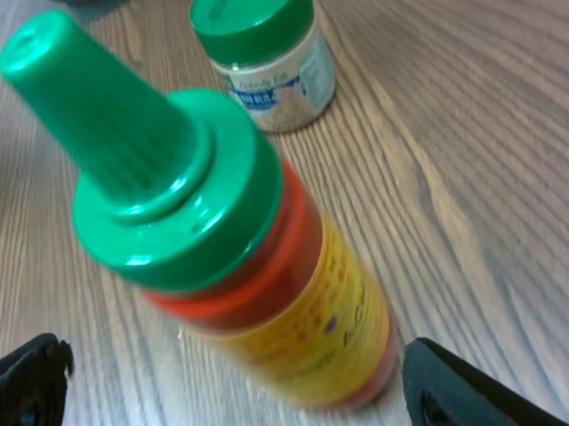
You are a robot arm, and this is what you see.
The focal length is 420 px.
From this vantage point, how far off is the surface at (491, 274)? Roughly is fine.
approx. 8 inches
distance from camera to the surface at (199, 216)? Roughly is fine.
approx. 3 inches
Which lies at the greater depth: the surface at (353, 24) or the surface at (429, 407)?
the surface at (353, 24)
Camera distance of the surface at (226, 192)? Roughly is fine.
approx. 3 inches
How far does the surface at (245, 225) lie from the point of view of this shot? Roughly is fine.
approx. 3 inches
